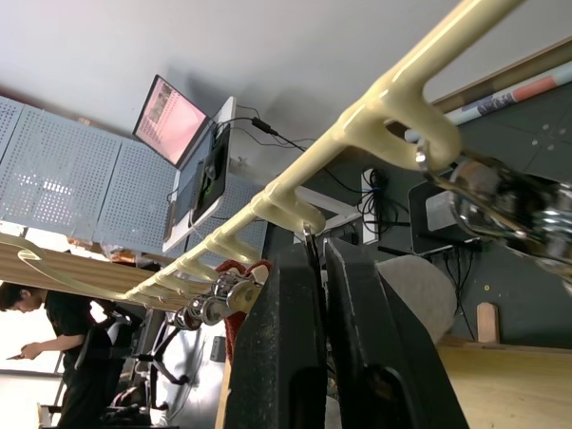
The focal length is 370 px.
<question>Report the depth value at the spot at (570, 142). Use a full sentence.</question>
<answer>The depth of the spot at (570, 142) is 87.3 centimeters.</answer>
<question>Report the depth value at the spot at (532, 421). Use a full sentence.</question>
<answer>The depth of the spot at (532, 421) is 25.7 centimeters.</answer>
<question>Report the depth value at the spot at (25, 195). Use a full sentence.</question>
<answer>The depth of the spot at (25, 195) is 149.4 centimeters.</answer>
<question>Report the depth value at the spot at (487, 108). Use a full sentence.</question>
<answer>The depth of the spot at (487, 108) is 102.8 centimeters.</answer>
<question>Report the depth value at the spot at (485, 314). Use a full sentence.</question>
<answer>The depth of the spot at (485, 314) is 89.4 centimeters.</answer>
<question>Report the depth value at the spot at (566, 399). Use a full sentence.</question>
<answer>The depth of the spot at (566, 399) is 24.8 centimeters.</answer>
